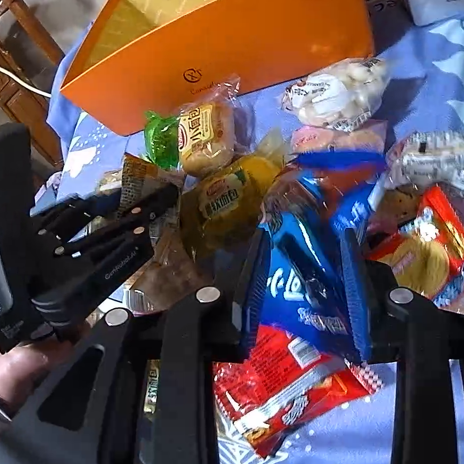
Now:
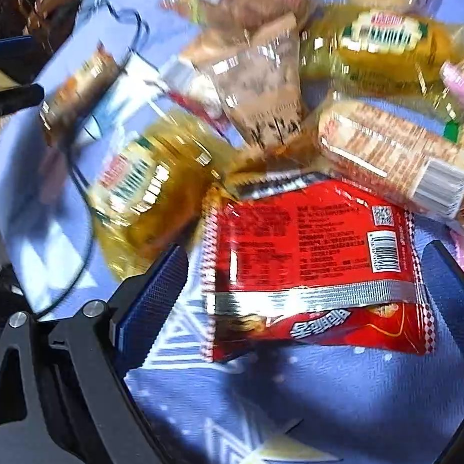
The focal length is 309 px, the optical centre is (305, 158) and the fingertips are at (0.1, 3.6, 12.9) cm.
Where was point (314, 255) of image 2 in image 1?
[267, 375]
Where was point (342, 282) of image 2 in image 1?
[289, 382]
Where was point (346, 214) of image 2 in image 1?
[270, 340]
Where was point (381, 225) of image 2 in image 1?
[292, 335]
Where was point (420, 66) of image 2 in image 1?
[256, 197]
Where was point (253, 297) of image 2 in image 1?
[252, 414]
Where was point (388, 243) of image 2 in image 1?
[303, 344]
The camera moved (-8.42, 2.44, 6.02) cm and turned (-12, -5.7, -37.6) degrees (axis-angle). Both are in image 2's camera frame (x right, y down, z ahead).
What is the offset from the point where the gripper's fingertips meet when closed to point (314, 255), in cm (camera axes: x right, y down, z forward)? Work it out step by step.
In image 1: (267, 375)
Lens distortion: too large to triangulate
Depth: about 13.6 cm
Right of the camera = (x - centre x) * depth / focal length = (314 - 305) * 13.6 / 309 = 0.4 cm
Down from the camera = (y - centre y) * depth / focal length = (255 - 158) * 13.6 / 309 = 4.3 cm
From the fingertips = (right, down, depth) - fingertips = (0.4, 4.3, 13.6) - (0.1, 3.6, 12.9) = (0.3, 0.7, 0.7) cm
Between the fingers? yes
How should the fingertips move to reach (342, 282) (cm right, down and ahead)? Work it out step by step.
In image 1: (289, 382)
Lens distortion: too large to triangulate
Depth: about 12.8 cm
Right of the camera: about 1.6 cm
Down from the camera: about 5.5 cm
From the fingertips = (right, down, depth) - fingertips = (1.6, 5.5, 12.8) - (0.1, 3.6, 12.9) = (1.5, 1.9, -0.1) cm
Between the fingers? maybe
